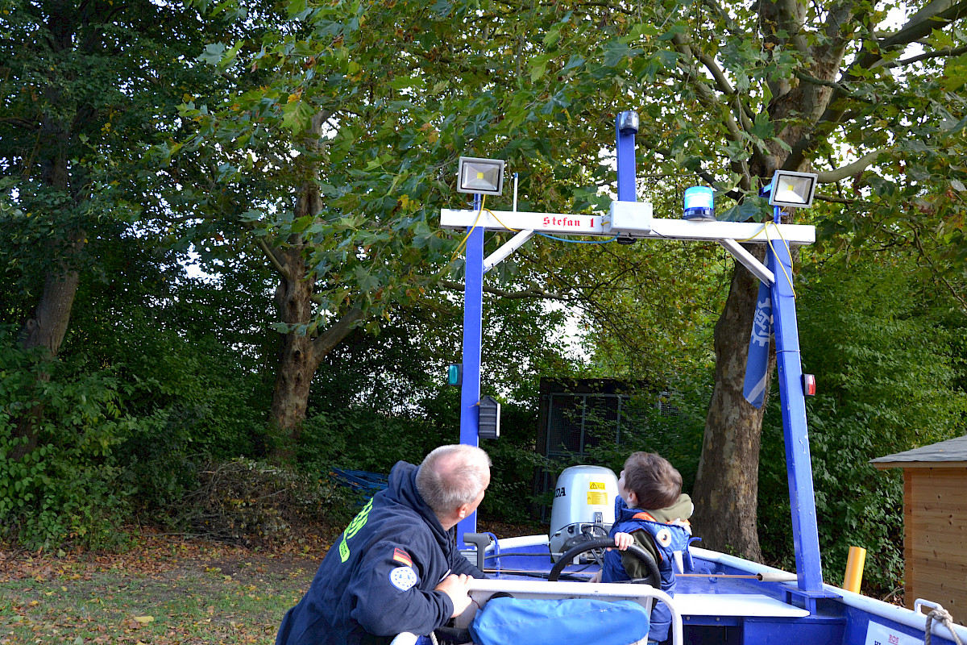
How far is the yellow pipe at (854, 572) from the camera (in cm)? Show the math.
Edge pixels: (858, 546), (851, 591)
Physical size: about 24.6 cm
Apparent size = sqrt((858 - 851)^2 + (591 - 546)^2) = 46 px
Focal length: about 820 px
Depth = focal length * physical size / apparent size = 820 * 24.6 / 46 = 438.5 cm
